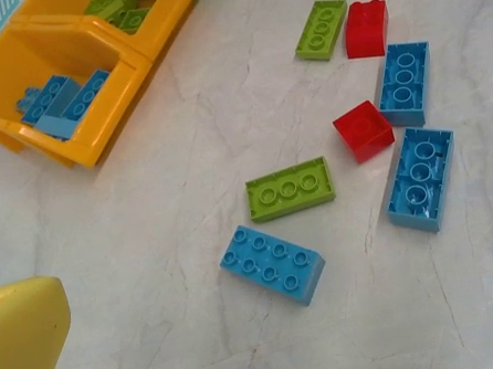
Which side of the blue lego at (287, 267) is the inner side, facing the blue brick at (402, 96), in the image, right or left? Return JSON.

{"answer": "right"}

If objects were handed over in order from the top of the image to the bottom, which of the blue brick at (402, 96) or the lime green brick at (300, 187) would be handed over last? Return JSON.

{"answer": "the lime green brick"}

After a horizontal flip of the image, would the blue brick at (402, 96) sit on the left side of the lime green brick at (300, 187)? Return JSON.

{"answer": "yes"}

